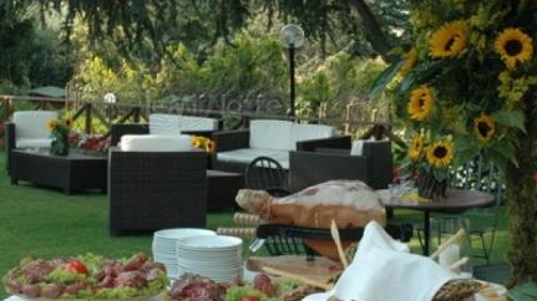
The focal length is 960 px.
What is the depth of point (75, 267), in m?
2.570
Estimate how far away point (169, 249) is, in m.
2.982
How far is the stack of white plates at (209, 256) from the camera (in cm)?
273.6
